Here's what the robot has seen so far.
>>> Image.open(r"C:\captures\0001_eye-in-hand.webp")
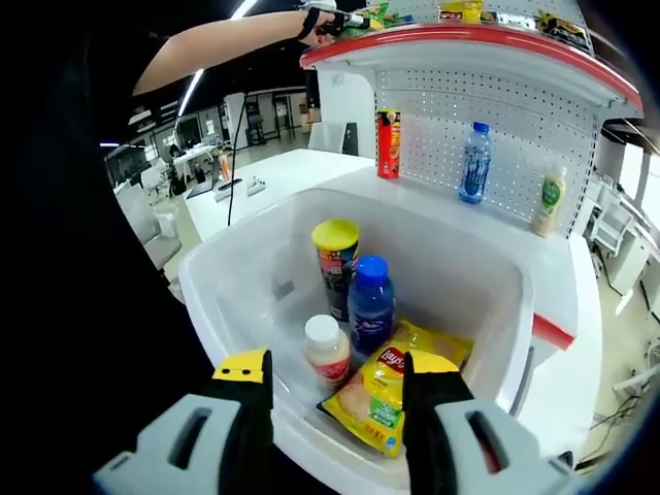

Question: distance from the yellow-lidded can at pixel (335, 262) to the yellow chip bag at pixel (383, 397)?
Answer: 19.9 centimeters

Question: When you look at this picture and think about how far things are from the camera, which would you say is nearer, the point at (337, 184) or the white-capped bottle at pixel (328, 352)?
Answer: The white-capped bottle at pixel (328, 352)

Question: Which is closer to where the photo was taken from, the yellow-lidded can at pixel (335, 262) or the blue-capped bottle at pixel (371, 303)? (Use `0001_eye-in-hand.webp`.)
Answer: The blue-capped bottle

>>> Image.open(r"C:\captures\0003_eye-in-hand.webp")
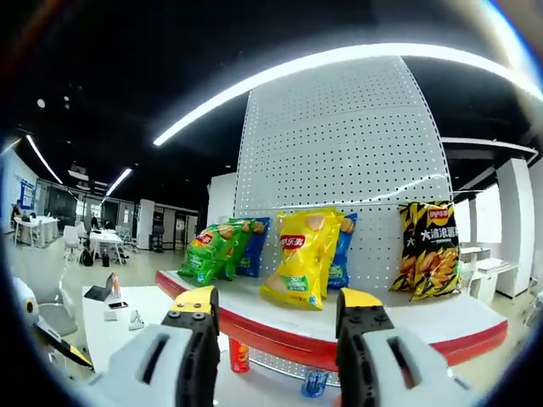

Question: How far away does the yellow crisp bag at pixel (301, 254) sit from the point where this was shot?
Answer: 27.9 centimeters

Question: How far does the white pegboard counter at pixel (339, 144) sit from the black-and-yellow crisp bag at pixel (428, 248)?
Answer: 37.0 centimeters

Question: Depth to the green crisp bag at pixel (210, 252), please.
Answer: 38.4 centimeters

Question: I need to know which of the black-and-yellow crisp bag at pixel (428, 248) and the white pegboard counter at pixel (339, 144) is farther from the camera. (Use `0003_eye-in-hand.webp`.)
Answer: The white pegboard counter

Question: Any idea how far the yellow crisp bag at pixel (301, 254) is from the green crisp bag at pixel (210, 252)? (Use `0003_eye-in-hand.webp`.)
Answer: 22.4 centimeters

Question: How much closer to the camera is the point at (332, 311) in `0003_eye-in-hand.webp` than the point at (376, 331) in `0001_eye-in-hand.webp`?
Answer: 5.7 centimeters

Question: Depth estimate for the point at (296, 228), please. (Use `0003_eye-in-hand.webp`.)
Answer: 31.0 centimeters

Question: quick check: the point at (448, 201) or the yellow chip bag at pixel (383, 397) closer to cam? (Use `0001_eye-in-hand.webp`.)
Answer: The yellow chip bag at pixel (383, 397)

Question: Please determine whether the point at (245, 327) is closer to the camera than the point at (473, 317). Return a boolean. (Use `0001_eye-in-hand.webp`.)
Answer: False

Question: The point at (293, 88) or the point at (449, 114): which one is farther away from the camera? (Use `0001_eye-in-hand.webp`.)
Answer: The point at (293, 88)

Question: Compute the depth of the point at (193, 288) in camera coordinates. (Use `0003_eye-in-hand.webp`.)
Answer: 29.1 centimeters

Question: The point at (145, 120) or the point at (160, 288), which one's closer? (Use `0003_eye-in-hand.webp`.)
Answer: The point at (160, 288)

